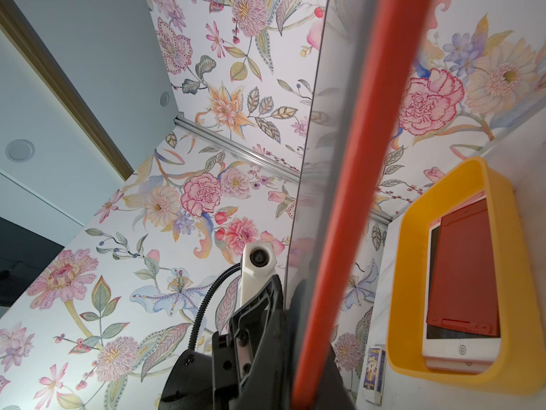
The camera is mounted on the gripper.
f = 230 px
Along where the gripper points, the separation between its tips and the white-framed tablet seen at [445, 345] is 0.180 metres.
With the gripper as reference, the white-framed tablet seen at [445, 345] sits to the right.
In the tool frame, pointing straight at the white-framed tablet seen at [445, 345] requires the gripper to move down.
